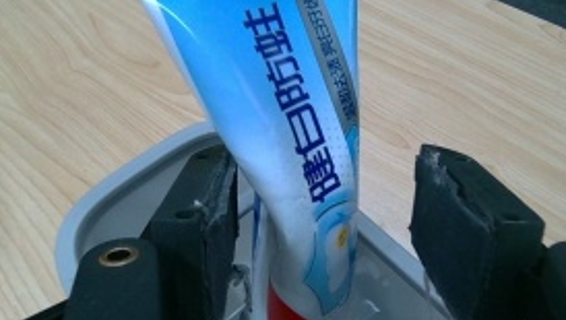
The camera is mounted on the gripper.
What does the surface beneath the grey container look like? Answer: It is a light brown surface with a wood-grain look.
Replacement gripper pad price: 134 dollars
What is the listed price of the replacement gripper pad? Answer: 134 dollars
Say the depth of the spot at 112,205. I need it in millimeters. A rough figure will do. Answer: The distance from the camera to the spot at 112,205 is 144 mm.
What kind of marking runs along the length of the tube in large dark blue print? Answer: Large dark blue Chinese characters run along the tube.
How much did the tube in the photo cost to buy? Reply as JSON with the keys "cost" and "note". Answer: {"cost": null, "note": "The photo does not show what the tube cost."}
